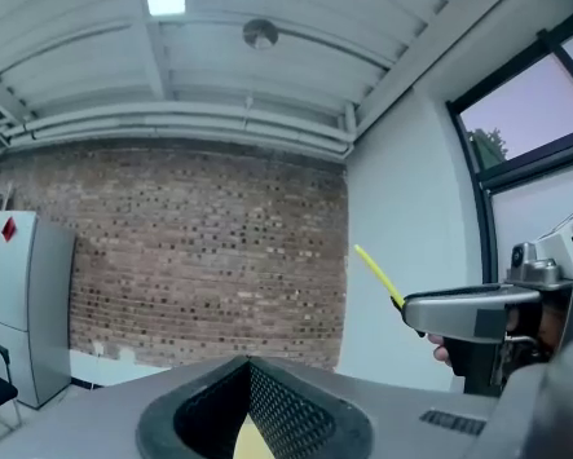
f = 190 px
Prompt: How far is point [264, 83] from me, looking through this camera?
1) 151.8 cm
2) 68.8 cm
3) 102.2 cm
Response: 1

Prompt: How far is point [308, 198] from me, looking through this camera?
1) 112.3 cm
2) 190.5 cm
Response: 2

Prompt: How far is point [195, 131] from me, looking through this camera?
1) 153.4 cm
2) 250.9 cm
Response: 1

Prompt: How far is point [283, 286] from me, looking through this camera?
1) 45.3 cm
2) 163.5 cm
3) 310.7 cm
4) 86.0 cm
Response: 2

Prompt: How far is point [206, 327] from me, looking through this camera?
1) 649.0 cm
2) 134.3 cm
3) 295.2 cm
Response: 2

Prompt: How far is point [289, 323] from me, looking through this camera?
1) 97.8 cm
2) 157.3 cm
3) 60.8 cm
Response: 2

